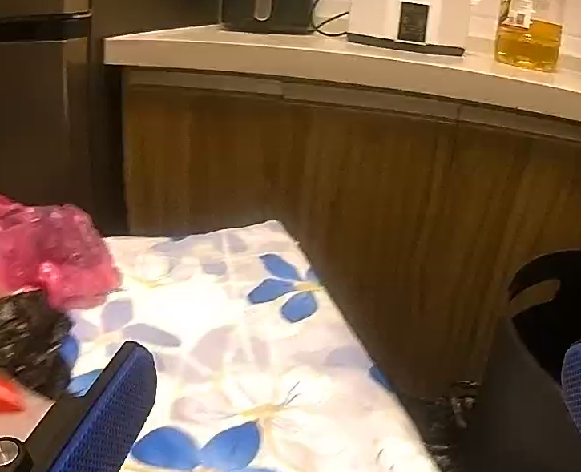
1. What's the distance from my viewpoint to the surface at (231, 261)?
1. 66.9 centimetres
2. 47.6 centimetres
3. 93.9 centimetres
2
2. how much behind the surface at (167, 267) is the surface at (308, 3)
1. 61.1 centimetres
2. 29.1 centimetres
3. 20.1 centimetres
4. 42.1 centimetres
1
3. Is the surface at (407, 299) further back in the scene than the surface at (392, 76)?
1. Yes
2. No
1
4. please estimate depth for the surface at (246, 103)
1. 41.0 centimetres
2. 83.3 centimetres
2
5. What distance separates the surface at (482, 287) from the camera?
1. 53.8 centimetres
2. 87.7 centimetres
2
